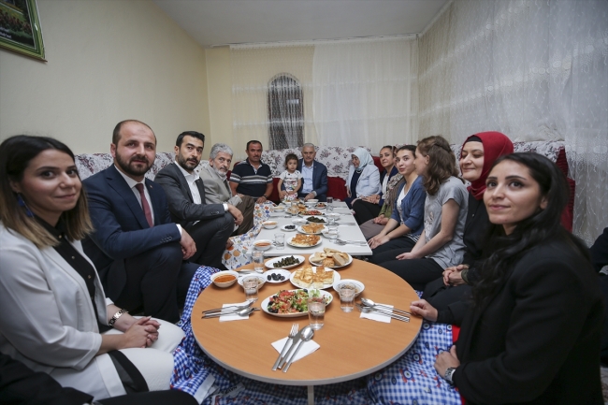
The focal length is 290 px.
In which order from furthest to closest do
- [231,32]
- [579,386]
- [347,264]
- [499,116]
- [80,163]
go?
[231,32] > [499,116] > [80,163] > [347,264] > [579,386]

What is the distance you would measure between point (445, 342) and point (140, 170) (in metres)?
1.97

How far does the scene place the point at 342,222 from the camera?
279 centimetres

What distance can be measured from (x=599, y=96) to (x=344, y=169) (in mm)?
3774

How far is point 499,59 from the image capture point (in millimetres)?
2865

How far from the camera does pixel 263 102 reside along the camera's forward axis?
5648 millimetres

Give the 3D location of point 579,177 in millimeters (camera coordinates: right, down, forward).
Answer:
(1897, -174, 1988)

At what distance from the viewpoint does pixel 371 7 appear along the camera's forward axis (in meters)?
4.02

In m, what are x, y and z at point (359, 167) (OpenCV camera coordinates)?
(0.90, -0.56, 4.68)

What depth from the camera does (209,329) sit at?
3.72 feet

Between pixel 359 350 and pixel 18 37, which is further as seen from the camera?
pixel 18 37

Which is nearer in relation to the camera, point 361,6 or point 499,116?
point 499,116

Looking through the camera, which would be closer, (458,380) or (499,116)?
(458,380)

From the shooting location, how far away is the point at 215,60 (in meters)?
5.62

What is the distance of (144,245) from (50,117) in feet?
5.15

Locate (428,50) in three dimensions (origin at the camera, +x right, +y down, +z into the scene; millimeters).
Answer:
(2054, -2508, 4750)

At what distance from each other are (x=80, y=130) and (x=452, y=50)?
4.45 metres

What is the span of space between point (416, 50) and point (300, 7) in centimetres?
245

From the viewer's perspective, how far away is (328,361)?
3.13 feet

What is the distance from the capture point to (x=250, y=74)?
5590mm

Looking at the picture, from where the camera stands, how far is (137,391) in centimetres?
105

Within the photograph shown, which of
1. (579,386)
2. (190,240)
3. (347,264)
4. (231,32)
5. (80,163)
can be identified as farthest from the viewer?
(231,32)

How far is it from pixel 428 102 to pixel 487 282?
180 inches
